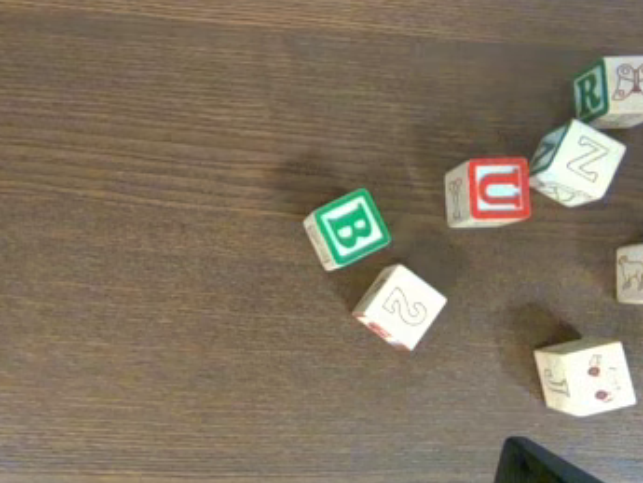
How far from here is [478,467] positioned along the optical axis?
0.327 m

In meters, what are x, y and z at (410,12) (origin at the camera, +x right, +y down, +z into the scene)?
(0.048, -0.128, 0.353)

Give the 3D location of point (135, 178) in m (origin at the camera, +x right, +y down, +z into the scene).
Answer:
(-0.100, -0.034, 0.315)

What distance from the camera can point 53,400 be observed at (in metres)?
0.294

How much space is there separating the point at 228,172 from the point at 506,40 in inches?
6.84

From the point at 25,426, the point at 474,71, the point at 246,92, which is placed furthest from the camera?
the point at 474,71

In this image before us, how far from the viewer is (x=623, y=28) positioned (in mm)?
373

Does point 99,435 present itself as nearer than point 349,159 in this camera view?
Yes

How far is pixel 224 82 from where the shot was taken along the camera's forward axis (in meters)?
0.330

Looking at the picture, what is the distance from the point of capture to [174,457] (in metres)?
0.301

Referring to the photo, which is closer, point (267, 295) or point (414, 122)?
point (267, 295)

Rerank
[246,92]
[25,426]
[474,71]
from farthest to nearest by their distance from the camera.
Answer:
[474,71]
[246,92]
[25,426]

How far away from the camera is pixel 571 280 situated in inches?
13.73

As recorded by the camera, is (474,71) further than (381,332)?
Yes

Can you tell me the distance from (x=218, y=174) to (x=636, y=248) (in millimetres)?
221

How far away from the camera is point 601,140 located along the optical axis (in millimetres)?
326

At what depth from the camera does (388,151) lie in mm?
340

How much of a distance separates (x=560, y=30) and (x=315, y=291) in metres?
0.204

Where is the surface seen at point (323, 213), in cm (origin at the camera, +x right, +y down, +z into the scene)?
(0.0, -1.3, 29.8)

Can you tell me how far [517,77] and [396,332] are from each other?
165mm

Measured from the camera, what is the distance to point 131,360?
30.3cm

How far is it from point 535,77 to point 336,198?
0.133 m

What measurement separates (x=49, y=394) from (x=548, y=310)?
0.881 ft
